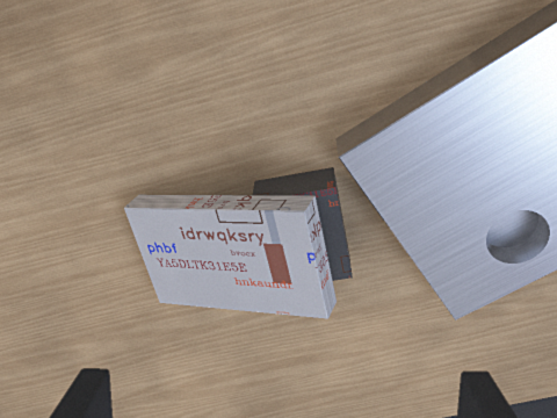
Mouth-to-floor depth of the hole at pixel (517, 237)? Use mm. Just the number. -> 15
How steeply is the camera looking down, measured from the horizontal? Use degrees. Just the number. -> 61
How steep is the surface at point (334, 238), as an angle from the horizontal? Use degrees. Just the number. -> 0
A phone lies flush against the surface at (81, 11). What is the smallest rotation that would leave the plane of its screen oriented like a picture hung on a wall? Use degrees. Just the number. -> 90
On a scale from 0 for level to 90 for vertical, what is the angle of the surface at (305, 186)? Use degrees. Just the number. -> 89
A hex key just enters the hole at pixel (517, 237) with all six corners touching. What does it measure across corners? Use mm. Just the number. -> 29
